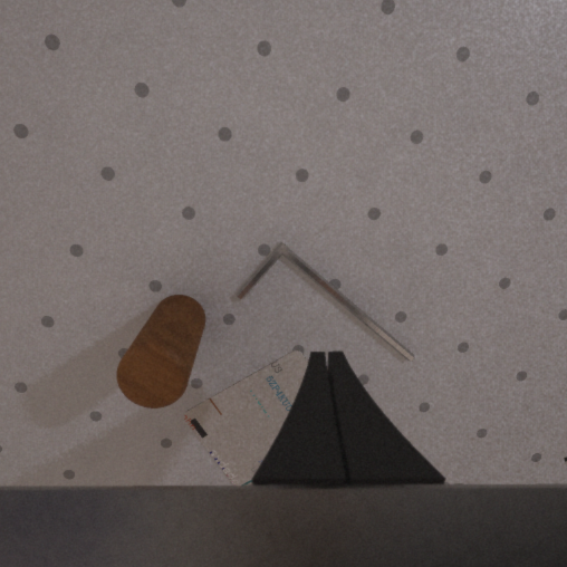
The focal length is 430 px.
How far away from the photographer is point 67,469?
17.3 centimetres

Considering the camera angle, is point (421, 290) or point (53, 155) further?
point (421, 290)

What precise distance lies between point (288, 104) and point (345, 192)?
0.035 metres

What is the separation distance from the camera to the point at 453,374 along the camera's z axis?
174 millimetres

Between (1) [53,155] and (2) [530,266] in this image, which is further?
(2) [530,266]

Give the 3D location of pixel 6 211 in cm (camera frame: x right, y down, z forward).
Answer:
(-9.4, -2.5, 14.5)

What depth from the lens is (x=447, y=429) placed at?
18.1cm

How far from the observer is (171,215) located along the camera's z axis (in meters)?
0.149

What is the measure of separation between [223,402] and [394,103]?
12.7cm

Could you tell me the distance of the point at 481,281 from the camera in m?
0.164

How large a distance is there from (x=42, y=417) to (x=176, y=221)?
9.4cm

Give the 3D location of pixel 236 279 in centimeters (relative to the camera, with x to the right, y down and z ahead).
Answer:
(-1.7, -0.1, 15.7)

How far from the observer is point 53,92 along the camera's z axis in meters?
0.136

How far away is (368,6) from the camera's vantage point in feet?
0.445

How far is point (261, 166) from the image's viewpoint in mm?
147

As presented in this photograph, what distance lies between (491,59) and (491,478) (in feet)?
0.553

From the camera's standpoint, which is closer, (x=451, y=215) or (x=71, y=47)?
(x=71, y=47)
